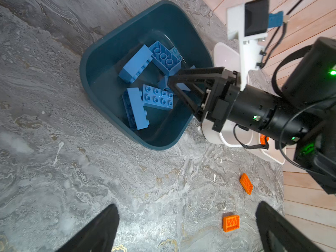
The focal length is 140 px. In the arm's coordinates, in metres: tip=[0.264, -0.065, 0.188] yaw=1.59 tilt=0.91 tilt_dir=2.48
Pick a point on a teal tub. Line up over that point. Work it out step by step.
Teal tub: pixel (111, 50)
Spot straight below the gripper: (115, 181)
Error right in the picture ≈ -0.034 m
Error up in the picture ≈ 0.181 m
Picture right, in the arm's axes = (cos(yaw), sin(yaw)) = (cos(1.59), sin(1.59)) = (-0.019, 1.000)
Picture up, in the arm's axes = (-sin(yaw), cos(yaw)) = (-1.000, -0.019)
Move = error right · picture right + error up · picture up = -0.034 · (-0.019, 1.000) + 0.181 · (-1.000, -0.019) = (-0.180, -0.037) m
Goal = tip + move = (0.264, -0.065) + (-0.180, -0.037) = (0.084, -0.102) m
Length of the move = √((-0.180)² + (-0.037)²) = 0.184 m
Lined up before the move (within 0.02 m)? 0.184 ≥ 0.02, so no
